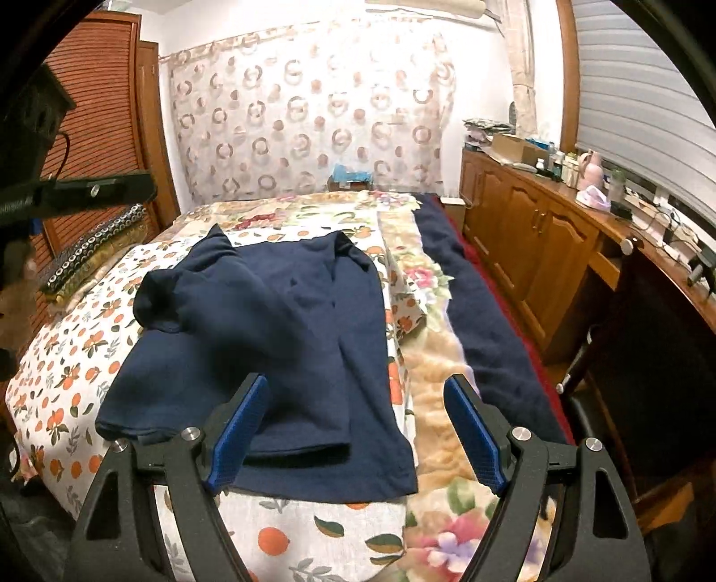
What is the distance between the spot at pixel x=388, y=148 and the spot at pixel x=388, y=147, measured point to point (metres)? Close to 0.005 metres.
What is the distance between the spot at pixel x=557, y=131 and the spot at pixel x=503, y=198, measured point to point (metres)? Close to 0.605 metres.
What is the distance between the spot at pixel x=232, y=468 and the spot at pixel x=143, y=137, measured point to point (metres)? Close to 1.656 metres.
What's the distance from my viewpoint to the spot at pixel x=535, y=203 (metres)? About 1.065 metres from the camera.
